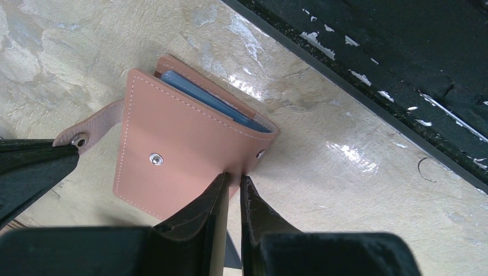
The arm's lateral step to align the jaws with the card holder located at [187, 143] is 2.6 cm left.
Moving straight along its axis, the tool tip reaches the level of the card holder located at [187, 143] after 1.1 cm.
